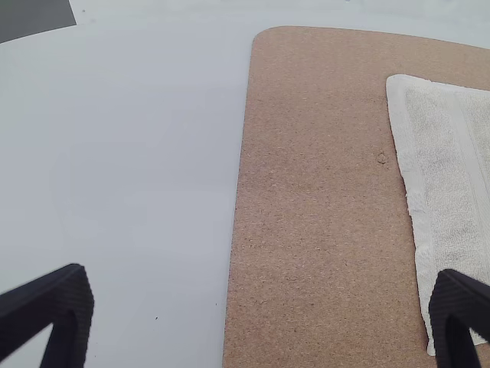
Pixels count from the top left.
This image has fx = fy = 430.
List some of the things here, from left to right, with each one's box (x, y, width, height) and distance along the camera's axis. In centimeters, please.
1. brown cork mat: [224, 27, 266, 341], 30.1 cm
2. white towel: [387, 74, 103, 281], 36.7 cm

